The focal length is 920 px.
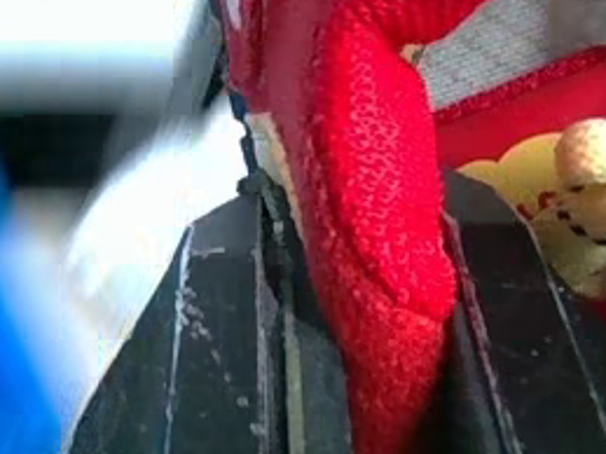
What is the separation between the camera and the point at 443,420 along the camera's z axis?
68 millimetres

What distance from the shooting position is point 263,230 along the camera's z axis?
2.91 inches

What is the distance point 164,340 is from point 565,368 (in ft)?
0.090

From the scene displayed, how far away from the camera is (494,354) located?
65mm

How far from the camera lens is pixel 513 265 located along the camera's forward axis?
2.81 inches

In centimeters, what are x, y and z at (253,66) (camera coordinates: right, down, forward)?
(-0.4, -1.4, 7.8)

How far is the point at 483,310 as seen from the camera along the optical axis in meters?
0.068

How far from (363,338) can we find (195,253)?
0.015 metres

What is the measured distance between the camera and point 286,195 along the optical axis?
0.238 ft

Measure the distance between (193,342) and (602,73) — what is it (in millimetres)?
56

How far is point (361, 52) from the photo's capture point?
64 millimetres

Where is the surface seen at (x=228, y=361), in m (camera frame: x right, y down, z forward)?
(-0.005, 0.009, 0.063)

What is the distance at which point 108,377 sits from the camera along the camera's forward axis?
0.212 feet

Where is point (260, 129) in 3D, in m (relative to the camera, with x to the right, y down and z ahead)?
(-0.004, -0.008, 0.077)

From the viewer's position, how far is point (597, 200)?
7.9 cm
